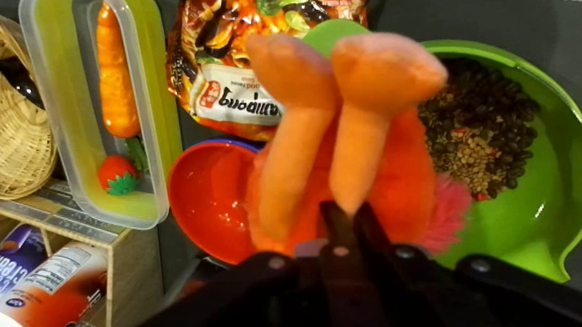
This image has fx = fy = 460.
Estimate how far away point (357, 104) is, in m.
0.144
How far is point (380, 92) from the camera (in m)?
0.138
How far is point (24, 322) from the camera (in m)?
0.434
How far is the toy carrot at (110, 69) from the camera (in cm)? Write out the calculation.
Physical span ≈ 11.9 cm
Edges: (99, 12), (124, 138)
Span in the image = √((124 − 99)² + (138 − 12)²) = 128 px
Depth = focal length × physical span ÷ span in the image = 460 × 11.9 ÷ 128 = 42.8 cm
